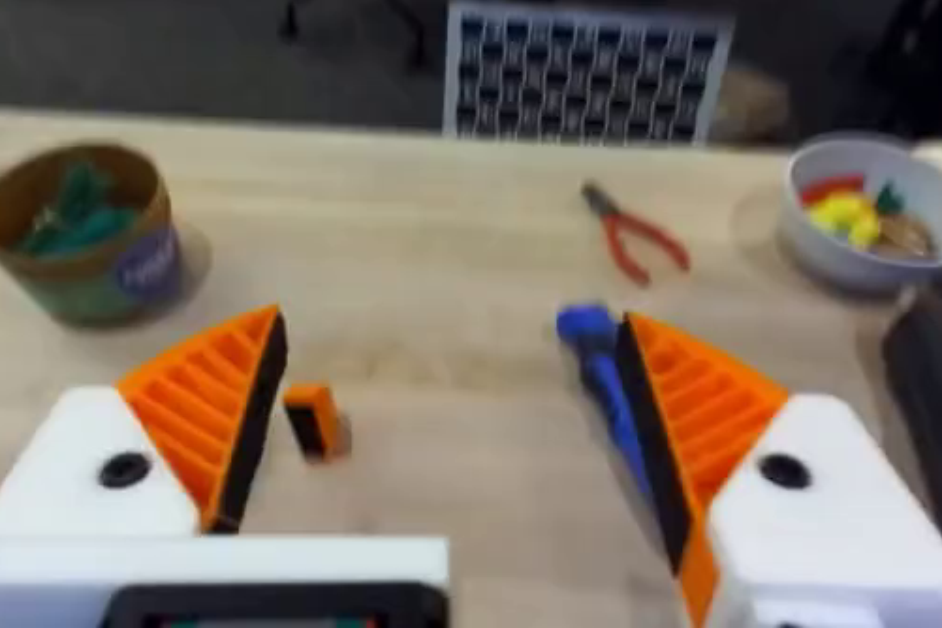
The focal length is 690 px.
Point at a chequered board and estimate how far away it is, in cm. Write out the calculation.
Location: (581, 74)
Endpoints: (445, 66), (719, 84)
Apparent span = sqrt((719 - 445)**2 + (84 - 66)**2) = 275 px
Actual span ~ 62.9 cm
Distance from the camera = focal length * actual span / apparent span = 690 * 62.9 / 275 = 157.8 cm
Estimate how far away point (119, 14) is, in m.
2.830
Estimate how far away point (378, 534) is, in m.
0.451
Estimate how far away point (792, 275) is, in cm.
59.7
